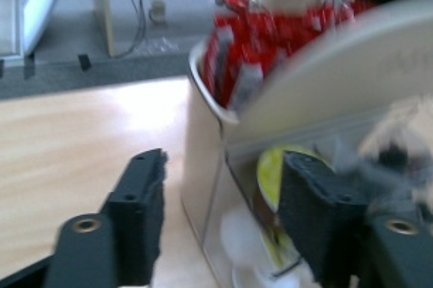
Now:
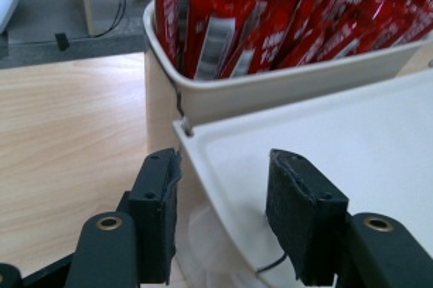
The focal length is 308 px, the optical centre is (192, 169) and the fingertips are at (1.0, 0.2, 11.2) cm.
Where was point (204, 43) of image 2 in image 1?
[238, 85]
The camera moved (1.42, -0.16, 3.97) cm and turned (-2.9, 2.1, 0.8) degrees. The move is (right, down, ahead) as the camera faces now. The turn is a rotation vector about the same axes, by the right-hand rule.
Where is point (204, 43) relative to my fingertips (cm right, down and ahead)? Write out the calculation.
Same point in image 1: (238, 85)
Lens distortion: small
With the camera's turn undone = (238, 85) rotated by (2.9, -2.1, -0.8) degrees = (226, 68)
Parallax in y = 68 - 43 = 25 px
Pixels from centre = 68 - 169 = -101 px
Depth = (focal length * move down - pixels from centre * move ahead) / parallax = (308 * (-0.16) - (-101) * 3.97) / 25 = (-49.28 - (-400.97)) / 25 = 351.69 / 25 = 14.1 cm
Right of the camera = (x - centre x) * depth / focal length = (204 - 192) * 14.1 / 308 = 0.5 cm
Down from the camera = (y - centre y) * depth / focal length = (43 - 169) * 14.1 / 308 = -5.8 cm
Offset = (right, down, depth) - fingertips = (0.5, -5.8, 14.1) - (1.0, 0.2, 11.2) = (-0.5, -6.0, 2.9) cm
Between the fingers? no
